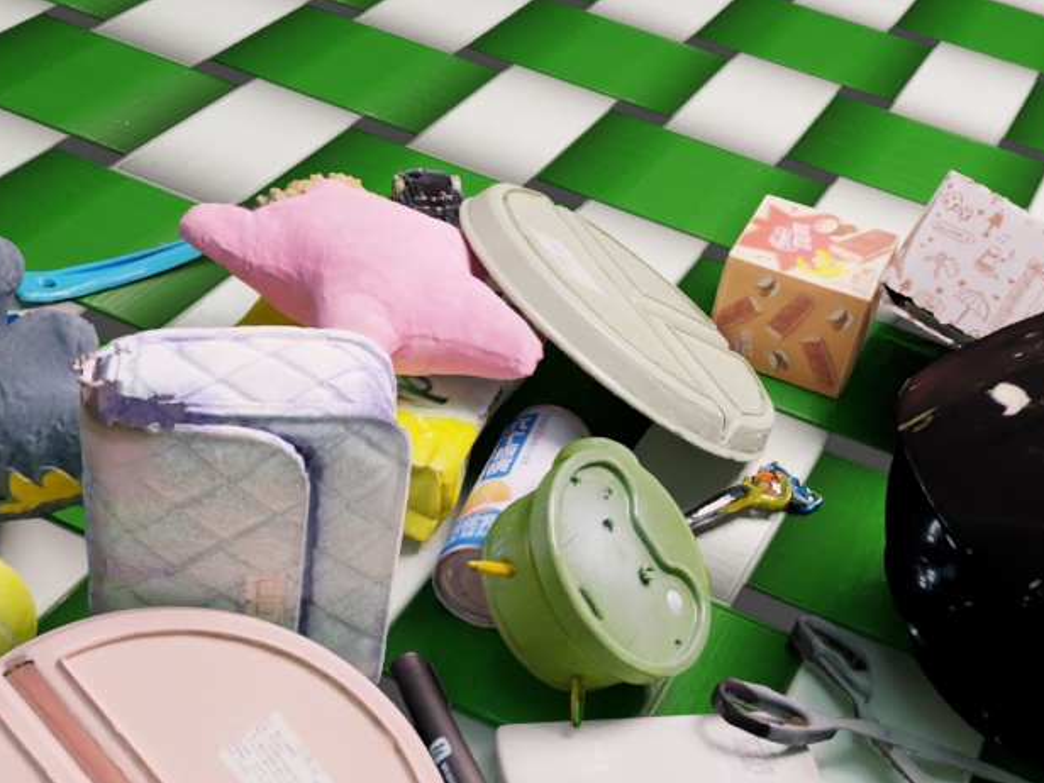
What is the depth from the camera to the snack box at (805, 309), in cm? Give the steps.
Opposite edges: (825, 211), (771, 377)
Actual span across the line of sight ≈ 11.4 cm
Span in the image = √((825 − 771)² + (377 − 211)²) = 175 px
Focal length ≈ 1560 px
Distance = focal length × actual span / span in the image = 1560 × 11.4 / 175 = 101.6 cm
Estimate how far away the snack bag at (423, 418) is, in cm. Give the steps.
Opposite edges: (238, 320), (493, 410)
Actual span across the line of sight ≈ 15.6 cm
Span in the image = √((493 − 238)² + (410 − 320)²) = 270 px
Distance = focal length × actual span / span in the image = 1560 × 15.6 / 270 = 90.1 cm
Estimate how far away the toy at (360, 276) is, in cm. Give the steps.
Opposite edges: (195, 205), (532, 372)
Actual span across the line of sight ≈ 20.3 cm
Span in the image = √((532 − 195)² + (372 − 205)²) = 376 px
Distance = focal length × actual span / span in the image = 1560 × 20.3 / 376 = 84.2 cm
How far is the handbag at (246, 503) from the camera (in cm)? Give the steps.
Opposite edges: (361, 336), (363, 675)
Actual span across the line of sight ≈ 14.8 cm
Span in the image = √((363 − 361)² + (675 − 336)²) = 339 px
Distance = focal length × actual span / span in the image = 1560 × 14.8 / 339 = 68.1 cm
